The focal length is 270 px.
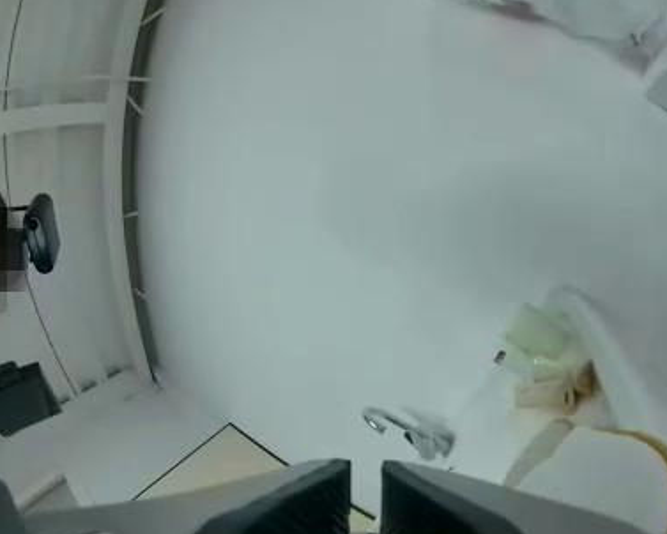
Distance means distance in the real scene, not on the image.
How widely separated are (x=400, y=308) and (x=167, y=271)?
1.276m

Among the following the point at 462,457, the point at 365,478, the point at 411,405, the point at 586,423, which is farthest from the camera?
the point at 365,478

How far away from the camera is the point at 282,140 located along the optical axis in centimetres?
73.9

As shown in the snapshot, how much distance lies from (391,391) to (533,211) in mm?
586

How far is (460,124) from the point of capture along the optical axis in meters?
0.482

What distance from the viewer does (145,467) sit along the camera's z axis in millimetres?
1138

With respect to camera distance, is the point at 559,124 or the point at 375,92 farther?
the point at 375,92

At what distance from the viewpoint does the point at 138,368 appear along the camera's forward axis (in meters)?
1.764

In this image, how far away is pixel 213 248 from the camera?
40.93 inches

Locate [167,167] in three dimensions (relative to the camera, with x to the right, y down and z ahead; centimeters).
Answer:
(-74.6, -47.2, 113.9)

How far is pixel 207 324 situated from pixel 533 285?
128.0 centimetres

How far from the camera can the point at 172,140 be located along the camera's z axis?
1076 mm

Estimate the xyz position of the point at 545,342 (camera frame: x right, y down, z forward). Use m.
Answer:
(0.362, 0.113, 0.360)

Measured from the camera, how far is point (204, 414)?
5.119 ft

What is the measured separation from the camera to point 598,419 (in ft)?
0.555

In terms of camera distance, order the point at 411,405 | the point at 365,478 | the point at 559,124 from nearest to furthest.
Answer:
the point at 559,124 → the point at 411,405 → the point at 365,478

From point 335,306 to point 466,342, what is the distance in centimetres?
36.7

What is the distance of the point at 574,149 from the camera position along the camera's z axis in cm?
37.0

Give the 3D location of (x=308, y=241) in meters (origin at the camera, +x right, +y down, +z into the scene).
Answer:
(-0.069, -0.072, 0.758)

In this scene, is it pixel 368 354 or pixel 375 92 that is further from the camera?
pixel 368 354

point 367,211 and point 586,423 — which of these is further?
point 367,211

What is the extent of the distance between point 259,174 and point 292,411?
893mm

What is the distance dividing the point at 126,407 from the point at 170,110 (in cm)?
193.5
